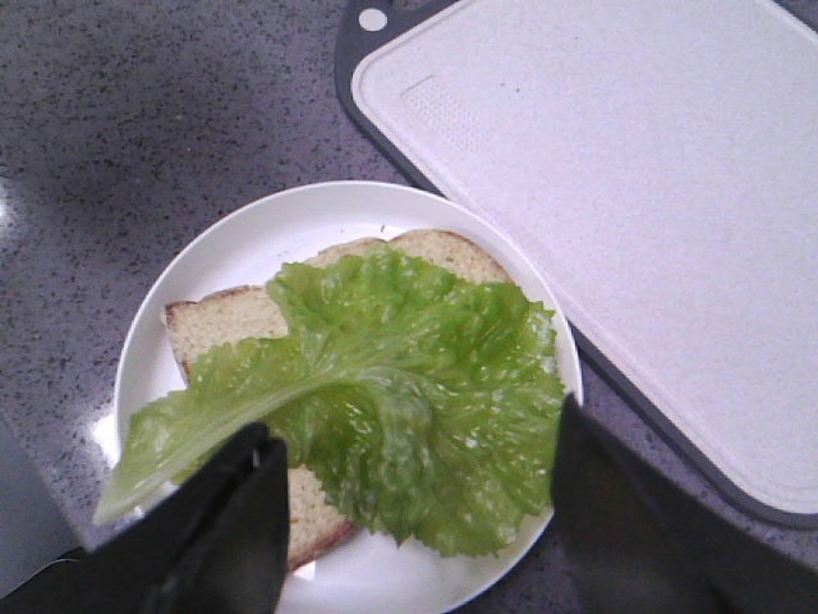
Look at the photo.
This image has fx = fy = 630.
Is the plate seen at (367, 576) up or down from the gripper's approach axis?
down
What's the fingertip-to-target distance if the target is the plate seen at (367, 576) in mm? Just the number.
134
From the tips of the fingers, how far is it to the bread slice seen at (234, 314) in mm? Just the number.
156
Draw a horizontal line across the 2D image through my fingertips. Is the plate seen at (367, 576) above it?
no
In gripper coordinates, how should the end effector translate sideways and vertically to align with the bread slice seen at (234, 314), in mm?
left: 73 and down: 26
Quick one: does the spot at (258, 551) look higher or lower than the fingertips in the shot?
lower
